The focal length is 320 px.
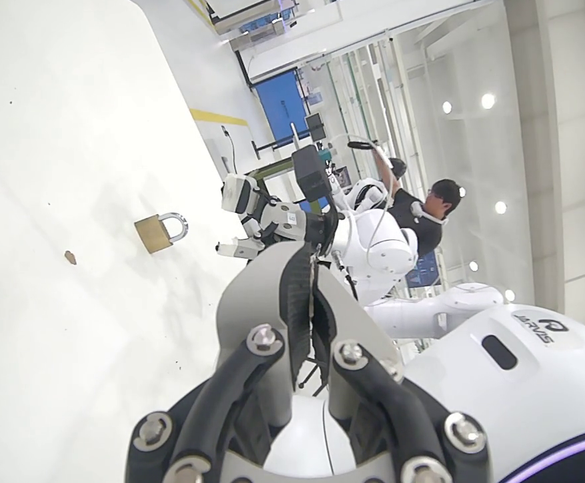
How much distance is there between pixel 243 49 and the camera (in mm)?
4992

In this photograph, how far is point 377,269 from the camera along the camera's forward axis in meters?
0.450

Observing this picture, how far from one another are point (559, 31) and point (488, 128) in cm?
154.2

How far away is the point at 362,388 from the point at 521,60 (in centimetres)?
452.5

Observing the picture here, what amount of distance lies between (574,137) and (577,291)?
6.016 feet

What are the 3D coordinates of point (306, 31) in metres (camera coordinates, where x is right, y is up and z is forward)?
(0.184, 2.708, 4.281)

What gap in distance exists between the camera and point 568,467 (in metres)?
0.282

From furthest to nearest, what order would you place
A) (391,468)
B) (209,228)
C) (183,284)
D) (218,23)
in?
(218,23) → (209,228) → (183,284) → (391,468)

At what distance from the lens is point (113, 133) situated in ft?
1.486

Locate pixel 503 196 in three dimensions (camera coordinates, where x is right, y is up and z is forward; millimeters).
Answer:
(2942, 643, 4246)

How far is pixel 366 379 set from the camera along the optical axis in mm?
78

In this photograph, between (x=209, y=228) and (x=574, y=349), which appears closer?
(x=574, y=349)

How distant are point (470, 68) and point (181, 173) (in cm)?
487.2

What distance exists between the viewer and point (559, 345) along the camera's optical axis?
13.77 inches

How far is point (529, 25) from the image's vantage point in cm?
305.6

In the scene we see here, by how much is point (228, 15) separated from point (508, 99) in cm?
401.9

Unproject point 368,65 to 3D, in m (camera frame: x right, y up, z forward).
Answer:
(1.275, 2.945, 5.459)

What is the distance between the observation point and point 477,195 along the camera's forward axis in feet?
15.669

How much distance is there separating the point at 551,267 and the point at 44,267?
4.929 meters

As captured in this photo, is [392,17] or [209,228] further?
[392,17]

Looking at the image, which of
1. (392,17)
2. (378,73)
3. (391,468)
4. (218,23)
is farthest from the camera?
(378,73)

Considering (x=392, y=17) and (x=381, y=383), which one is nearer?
(x=381, y=383)

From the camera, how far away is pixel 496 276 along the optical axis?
4.863 m
